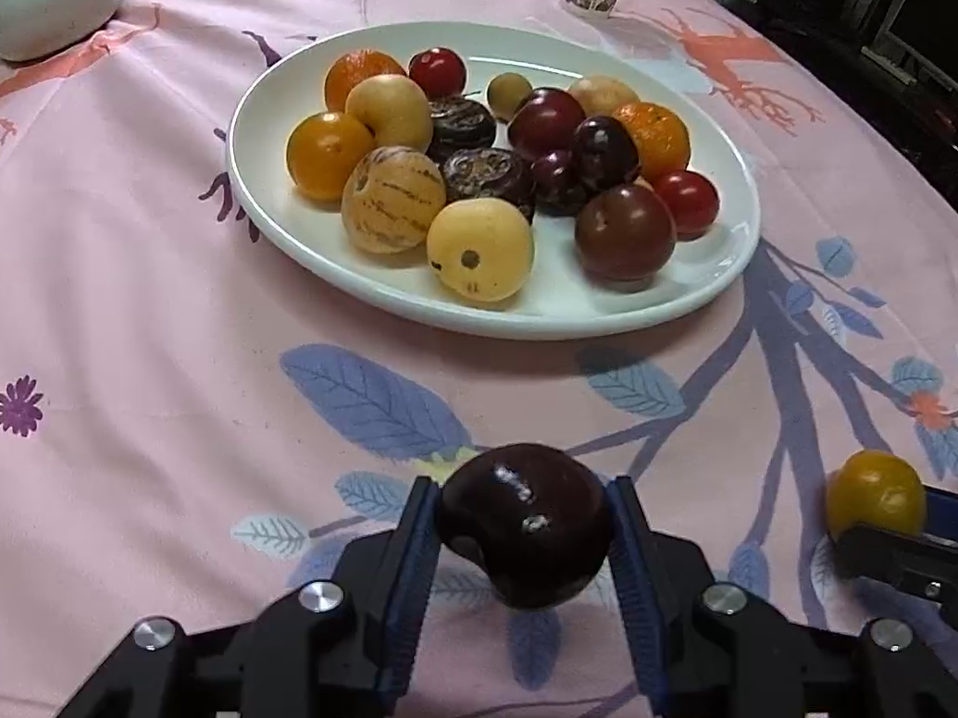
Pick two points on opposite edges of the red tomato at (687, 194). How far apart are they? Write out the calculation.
Real size ≈ 3.0 cm
Endpoints: (675, 171), (707, 229)
Size in the image = √((707 - 675)² + (229 - 171)²) = 66 px
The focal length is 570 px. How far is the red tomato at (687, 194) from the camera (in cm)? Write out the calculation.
Depth = focal length × real size / size in the image = 570 × 3.0 / 66 = 25.9 cm
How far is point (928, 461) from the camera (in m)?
0.210
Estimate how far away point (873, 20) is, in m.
1.181
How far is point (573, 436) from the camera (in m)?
0.194
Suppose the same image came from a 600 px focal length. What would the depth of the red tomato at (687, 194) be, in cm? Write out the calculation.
Depth = focal length × real size / size in the image = 600 × 3.0 / 66 = 27.3 cm
